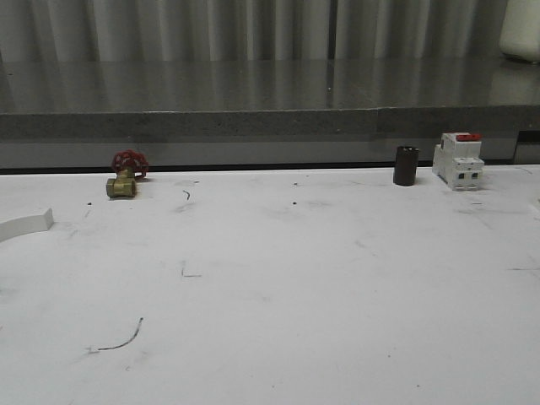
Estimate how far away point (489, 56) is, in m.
1.26
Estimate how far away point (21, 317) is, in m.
0.35
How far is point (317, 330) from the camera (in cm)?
33.5
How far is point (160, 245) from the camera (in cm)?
45.6
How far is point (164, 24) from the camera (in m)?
1.18
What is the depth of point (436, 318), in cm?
34.4
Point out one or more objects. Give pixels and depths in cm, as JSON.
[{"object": "white half pipe clamp", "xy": [10, 229], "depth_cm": 46.9}, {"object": "white rice cooker appliance", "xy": [520, 35], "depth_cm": 101.3}, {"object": "brass valve red handwheel", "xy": [131, 167], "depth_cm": 60.2}, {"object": "grey stone countertop", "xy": [41, 100], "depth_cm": 128.2}, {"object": "dark brown cylinder coupling", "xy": [405, 167], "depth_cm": 57.8}]
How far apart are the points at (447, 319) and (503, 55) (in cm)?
102.2
